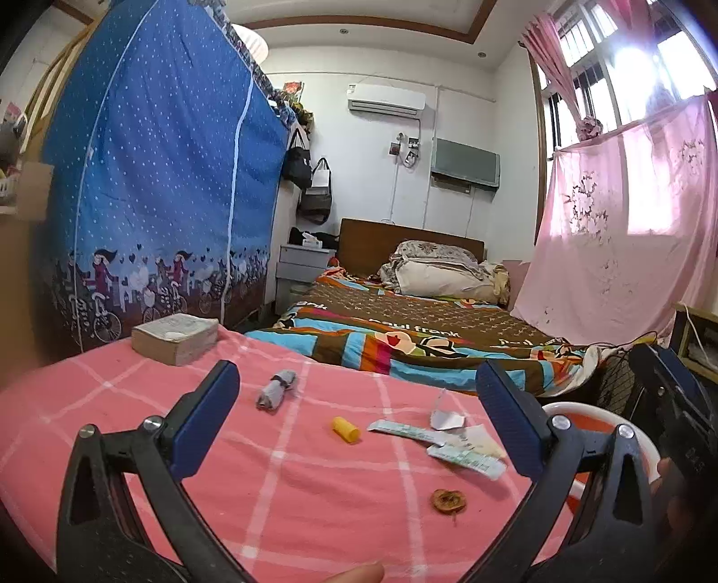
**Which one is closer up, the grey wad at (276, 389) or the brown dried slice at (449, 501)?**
brown dried slice

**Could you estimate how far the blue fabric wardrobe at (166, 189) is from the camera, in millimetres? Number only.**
699

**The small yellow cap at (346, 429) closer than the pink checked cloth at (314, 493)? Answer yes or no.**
No.

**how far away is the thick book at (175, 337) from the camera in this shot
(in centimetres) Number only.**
29.9

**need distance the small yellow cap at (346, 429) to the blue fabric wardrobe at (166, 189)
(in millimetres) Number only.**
880

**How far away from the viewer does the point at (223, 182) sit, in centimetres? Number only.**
104.4

